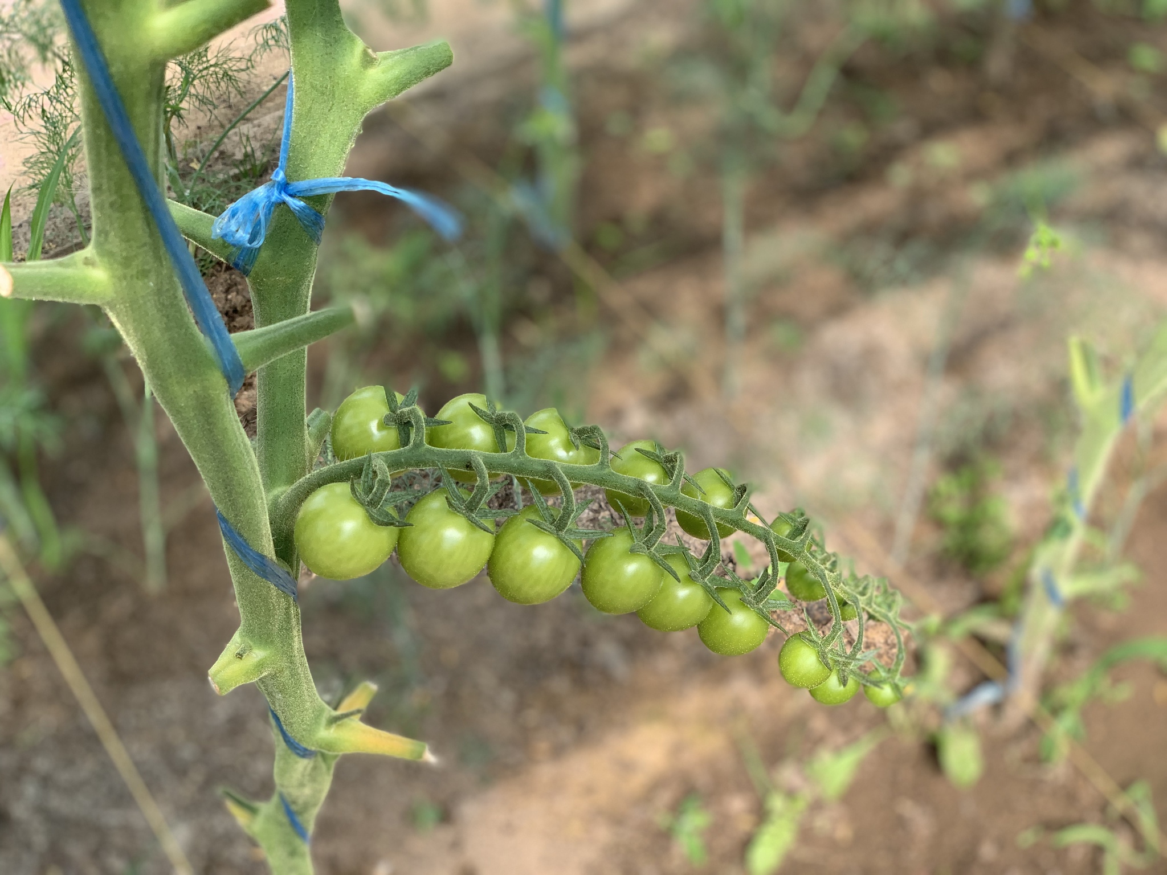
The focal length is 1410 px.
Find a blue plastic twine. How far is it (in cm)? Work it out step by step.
Position in the image: (281, 190)
Endpoints: (216, 219), (449, 207)
Size in pixels = sqrt((449 - 216)**2 + (219 - 207)**2) = 233 px
Physical size ~ 6.0 cm
Depth = focal length * physical size / size in pixels = 1410 * 6.0 / 233 = 36.3 cm
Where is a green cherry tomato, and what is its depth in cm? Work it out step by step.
Position in the image: (339, 535)
Endpoints: (301, 505), (379, 565)
Size in pixels = sqrt((379 - 301)**2 + (565 - 505)**2) = 98 px
Physical size ~ 2.5 cm
Depth = focal length * physical size / size in pixels = 1410 * 2.5 / 98 = 36.0 cm
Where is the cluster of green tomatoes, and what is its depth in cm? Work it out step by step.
Position in the image: (538, 545)
Endpoints: (333, 452), (897, 690)
Size in pixels = sqrt((897 - 333)**2 + (690 - 452)**2) = 612 px
Physical size ~ 15.8 cm
Depth = focal length * physical size / size in pixels = 1410 * 15.8 / 612 = 36.4 cm
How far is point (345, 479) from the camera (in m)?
0.360
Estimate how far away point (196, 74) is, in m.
0.403
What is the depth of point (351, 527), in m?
0.350
